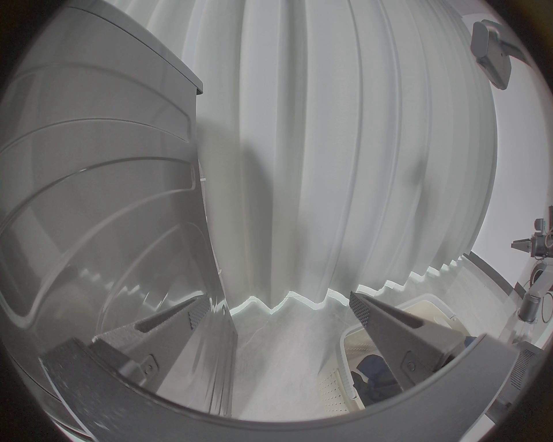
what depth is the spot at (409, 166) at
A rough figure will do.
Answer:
19 inches
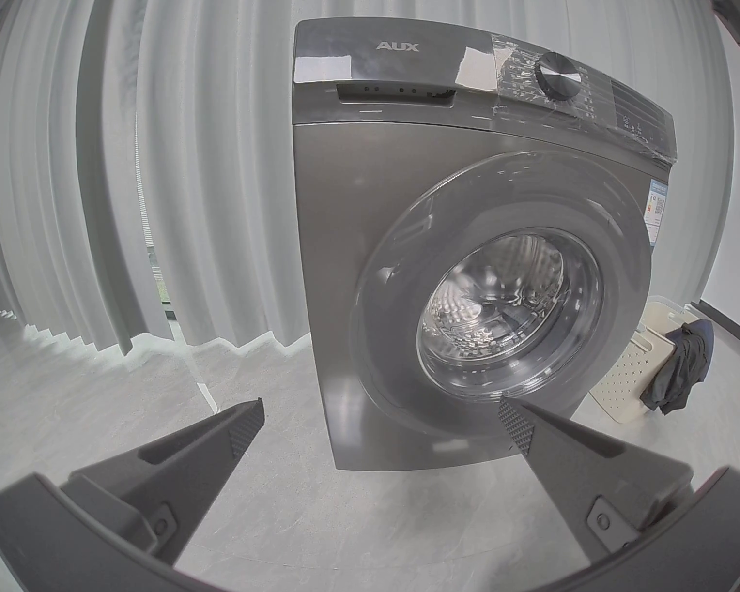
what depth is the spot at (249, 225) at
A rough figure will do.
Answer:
31 inches
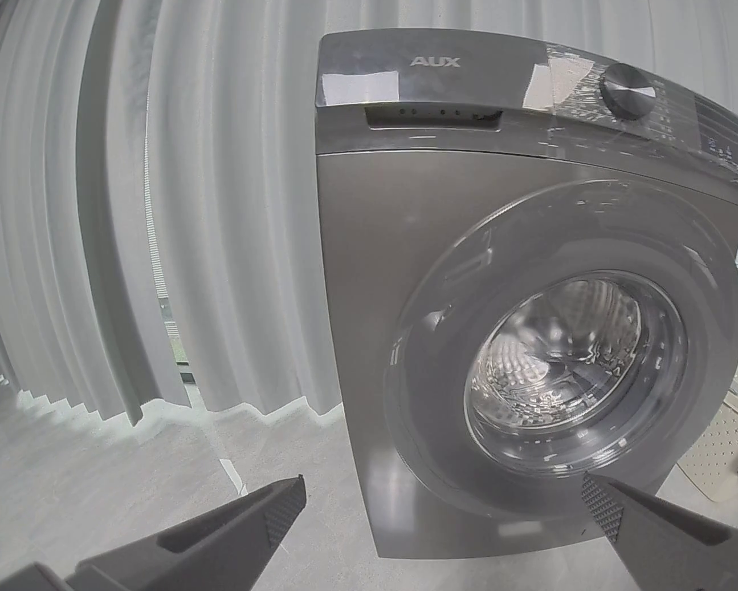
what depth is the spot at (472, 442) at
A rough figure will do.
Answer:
13 inches
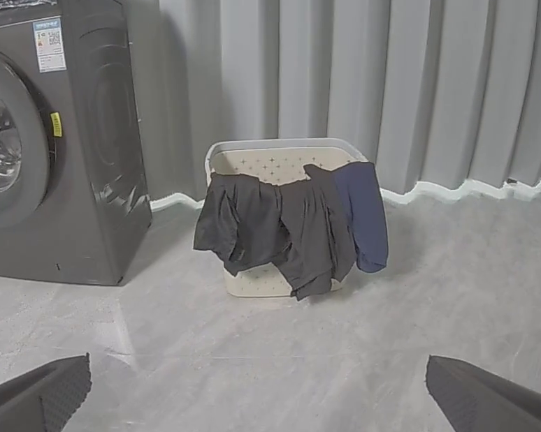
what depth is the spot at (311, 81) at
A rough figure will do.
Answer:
47 inches
